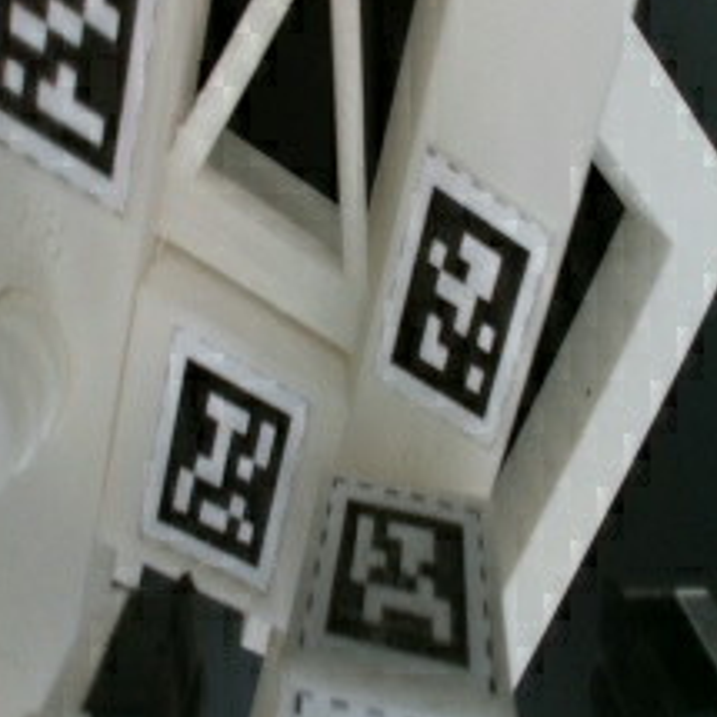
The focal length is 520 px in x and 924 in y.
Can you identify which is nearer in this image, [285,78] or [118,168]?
[118,168]

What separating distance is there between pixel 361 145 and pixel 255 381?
30 millimetres

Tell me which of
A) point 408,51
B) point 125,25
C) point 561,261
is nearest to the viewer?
point 125,25

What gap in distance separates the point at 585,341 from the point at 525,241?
11.4cm

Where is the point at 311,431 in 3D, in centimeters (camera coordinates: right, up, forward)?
(-0.8, -0.7, 9.5)

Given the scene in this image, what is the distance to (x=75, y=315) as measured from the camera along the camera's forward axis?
8.7 cm

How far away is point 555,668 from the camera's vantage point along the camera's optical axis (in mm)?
244

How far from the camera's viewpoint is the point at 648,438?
22.1cm

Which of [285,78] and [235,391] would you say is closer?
[235,391]

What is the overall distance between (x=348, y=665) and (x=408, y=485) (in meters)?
0.034

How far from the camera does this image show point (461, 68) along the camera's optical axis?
8.4 cm

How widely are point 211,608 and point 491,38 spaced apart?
18.6 cm

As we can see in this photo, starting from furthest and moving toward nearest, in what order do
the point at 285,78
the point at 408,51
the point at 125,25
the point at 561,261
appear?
1. the point at 561,261
2. the point at 285,78
3. the point at 408,51
4. the point at 125,25

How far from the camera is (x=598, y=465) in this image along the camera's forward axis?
18.1cm

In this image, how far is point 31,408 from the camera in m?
0.080

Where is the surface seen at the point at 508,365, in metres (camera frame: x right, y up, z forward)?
(0.027, -0.001, 0.094)

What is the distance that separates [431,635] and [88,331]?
0.062m

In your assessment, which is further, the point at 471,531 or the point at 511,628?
the point at 511,628

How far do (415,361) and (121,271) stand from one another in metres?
0.050

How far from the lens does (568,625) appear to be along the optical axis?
0.783 feet

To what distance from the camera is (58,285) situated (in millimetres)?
86

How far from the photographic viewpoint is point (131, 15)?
79mm

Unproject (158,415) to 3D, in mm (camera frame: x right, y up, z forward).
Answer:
(-35, -6, 93)
